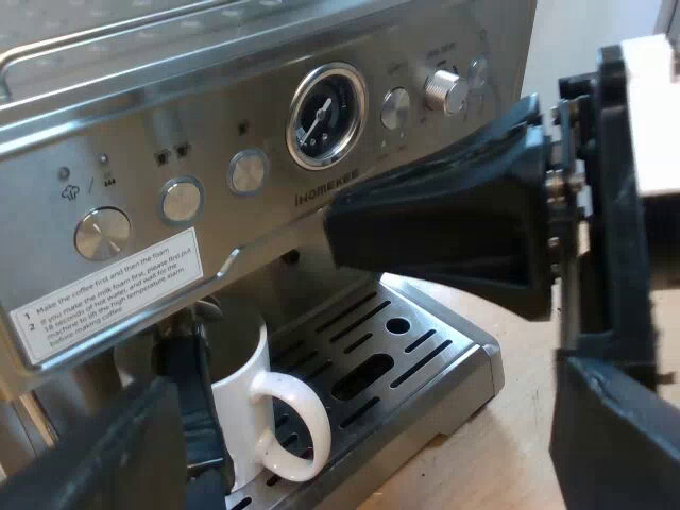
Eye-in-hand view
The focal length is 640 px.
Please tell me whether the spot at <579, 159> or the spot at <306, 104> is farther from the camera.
The spot at <306, 104>.
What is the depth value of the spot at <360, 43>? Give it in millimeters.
263mm.
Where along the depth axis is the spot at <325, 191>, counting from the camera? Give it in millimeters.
289mm.
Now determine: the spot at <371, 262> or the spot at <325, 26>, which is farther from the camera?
The spot at <325, 26>.
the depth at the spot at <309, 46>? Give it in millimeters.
245mm.
